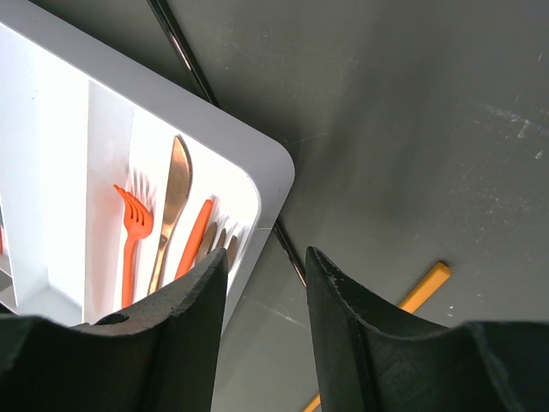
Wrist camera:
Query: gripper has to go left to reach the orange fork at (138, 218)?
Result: Yep
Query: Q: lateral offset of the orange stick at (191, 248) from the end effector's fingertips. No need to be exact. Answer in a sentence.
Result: The sideways correction needed to align the end effector with the orange stick at (191, 248) is 2 inches left.
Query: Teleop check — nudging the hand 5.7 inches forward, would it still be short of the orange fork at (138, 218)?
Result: Nope
